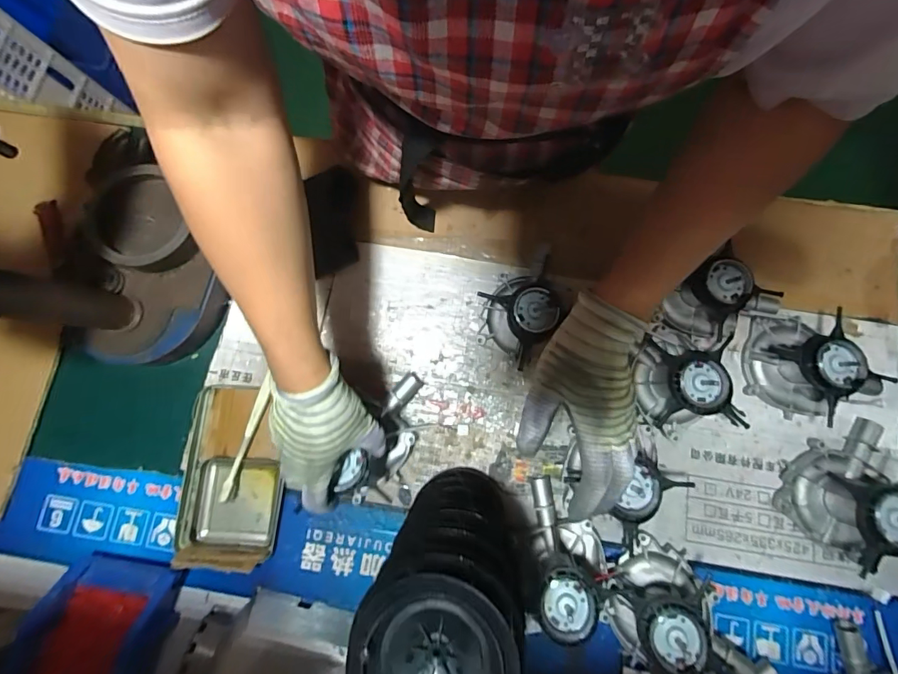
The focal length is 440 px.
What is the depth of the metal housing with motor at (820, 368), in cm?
51.5
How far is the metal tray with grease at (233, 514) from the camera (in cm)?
52.1
